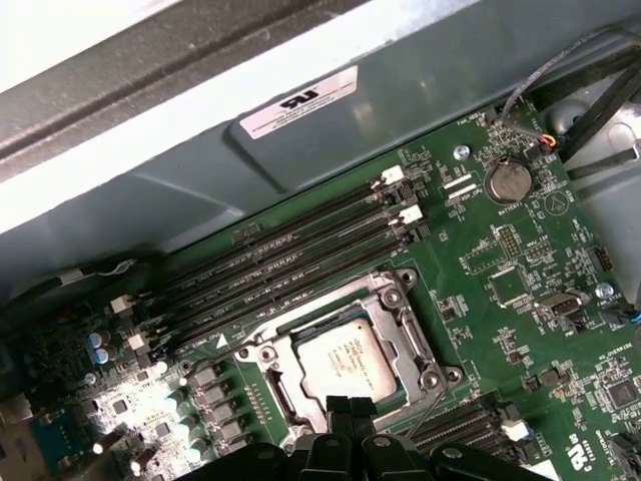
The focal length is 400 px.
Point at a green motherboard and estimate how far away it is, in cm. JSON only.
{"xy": [437, 283], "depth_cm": 20.4}
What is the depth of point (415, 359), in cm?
20.0
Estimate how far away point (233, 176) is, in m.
0.127
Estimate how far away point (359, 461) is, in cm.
10.8
